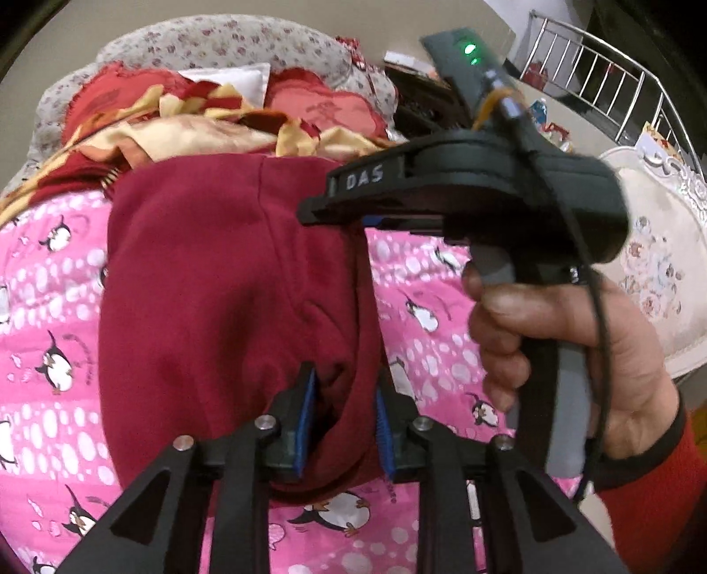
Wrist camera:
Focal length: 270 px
Check which of the spot at (468, 406) and the spot at (463, 317) is farther from the camera. -> the spot at (463, 317)
The spot at (214, 415) or the spot at (279, 436), which one's closer? -> the spot at (279, 436)
How much farther from the camera is the spot at (381, 274) than the spot at (202, 424)? -> 19 cm
Guess how far the spot at (199, 448) is from the lens. -> 7 cm
